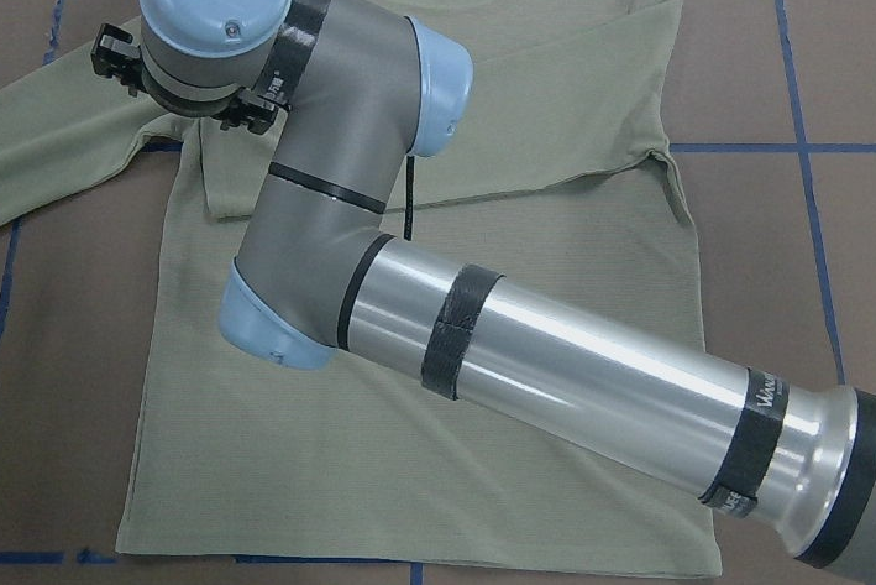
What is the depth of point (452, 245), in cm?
85.9
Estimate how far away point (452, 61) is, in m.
0.51
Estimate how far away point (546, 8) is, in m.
0.96
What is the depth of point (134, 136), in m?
0.89
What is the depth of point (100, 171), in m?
0.89
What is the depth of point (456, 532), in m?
0.76
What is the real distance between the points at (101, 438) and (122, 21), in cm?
45.1
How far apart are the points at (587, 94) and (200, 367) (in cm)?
48.3
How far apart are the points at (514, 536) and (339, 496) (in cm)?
15.9
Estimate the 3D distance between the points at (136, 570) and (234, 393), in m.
0.17
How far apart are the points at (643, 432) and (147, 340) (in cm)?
53.6
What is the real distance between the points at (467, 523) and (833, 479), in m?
0.40
